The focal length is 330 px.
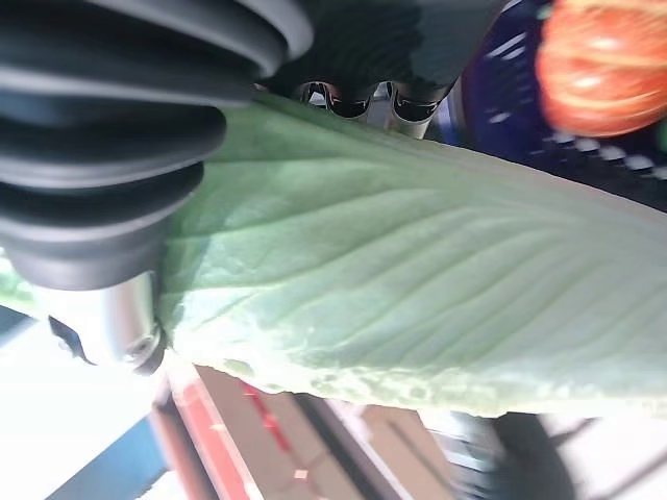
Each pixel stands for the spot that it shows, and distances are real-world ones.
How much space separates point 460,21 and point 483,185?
0.04 metres

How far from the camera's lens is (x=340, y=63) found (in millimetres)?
82

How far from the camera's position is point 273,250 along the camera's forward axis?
0.08 m

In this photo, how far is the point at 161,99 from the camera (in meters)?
0.05

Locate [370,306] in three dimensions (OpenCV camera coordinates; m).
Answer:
(0.014, 0.011, 0.084)

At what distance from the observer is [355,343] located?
0.09 m

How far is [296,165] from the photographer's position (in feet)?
0.27

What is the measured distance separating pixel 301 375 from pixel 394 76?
8.4 centimetres

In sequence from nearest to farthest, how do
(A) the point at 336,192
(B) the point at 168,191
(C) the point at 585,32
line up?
(B) the point at 168,191 < (A) the point at 336,192 < (C) the point at 585,32

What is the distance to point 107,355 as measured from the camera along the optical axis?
74 mm

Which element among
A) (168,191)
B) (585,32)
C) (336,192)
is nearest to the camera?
(168,191)

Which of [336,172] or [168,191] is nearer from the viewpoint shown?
[168,191]

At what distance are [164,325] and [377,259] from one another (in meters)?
0.06

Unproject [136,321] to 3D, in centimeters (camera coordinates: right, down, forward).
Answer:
(-4.1, 1.3, 7.5)

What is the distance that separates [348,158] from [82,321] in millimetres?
69

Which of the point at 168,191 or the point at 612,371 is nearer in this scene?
the point at 168,191

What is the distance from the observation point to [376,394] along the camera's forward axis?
91 millimetres

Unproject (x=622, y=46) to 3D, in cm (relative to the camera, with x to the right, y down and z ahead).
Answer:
(25.5, -18.1, 26.9)

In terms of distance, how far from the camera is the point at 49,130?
0.04m

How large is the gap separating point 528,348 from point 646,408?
42 millimetres

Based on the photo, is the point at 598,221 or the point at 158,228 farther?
the point at 598,221

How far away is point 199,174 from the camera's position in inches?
2.67
